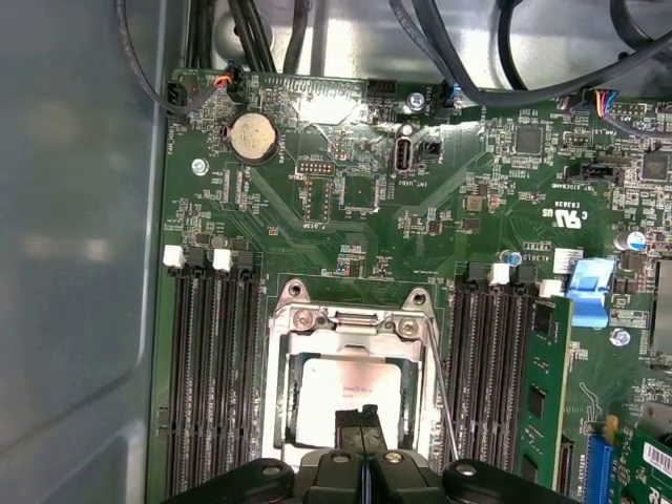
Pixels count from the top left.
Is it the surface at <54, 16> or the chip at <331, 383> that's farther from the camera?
chip at <331, 383>
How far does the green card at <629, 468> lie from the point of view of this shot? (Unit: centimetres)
17
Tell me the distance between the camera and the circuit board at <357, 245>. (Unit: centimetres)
19
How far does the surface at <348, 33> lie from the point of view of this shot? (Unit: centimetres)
20
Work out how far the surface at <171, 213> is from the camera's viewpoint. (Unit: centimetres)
19
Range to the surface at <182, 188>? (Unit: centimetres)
19
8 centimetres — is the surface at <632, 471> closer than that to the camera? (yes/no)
No.
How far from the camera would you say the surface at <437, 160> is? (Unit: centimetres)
19
